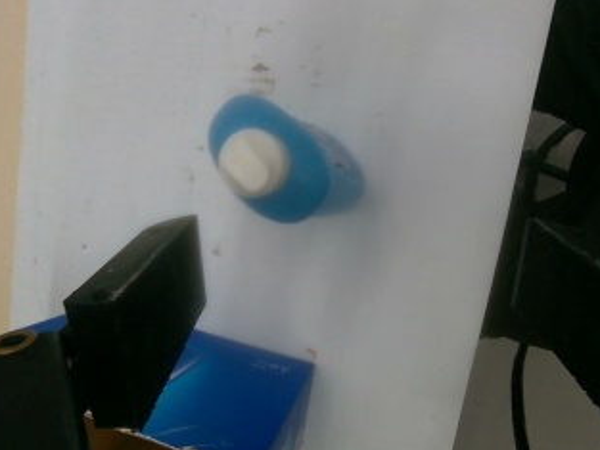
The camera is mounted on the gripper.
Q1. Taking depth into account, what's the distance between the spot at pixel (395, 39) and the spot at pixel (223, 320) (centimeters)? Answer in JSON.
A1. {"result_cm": 31}

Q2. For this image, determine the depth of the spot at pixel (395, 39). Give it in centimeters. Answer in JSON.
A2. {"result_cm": 35}

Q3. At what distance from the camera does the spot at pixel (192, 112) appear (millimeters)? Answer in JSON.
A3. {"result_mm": 410}

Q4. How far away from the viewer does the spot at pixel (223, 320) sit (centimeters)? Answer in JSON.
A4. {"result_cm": 42}

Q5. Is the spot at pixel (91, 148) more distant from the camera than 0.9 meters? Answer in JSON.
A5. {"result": false}

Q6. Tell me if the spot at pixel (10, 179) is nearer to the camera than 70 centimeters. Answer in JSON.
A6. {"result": true}

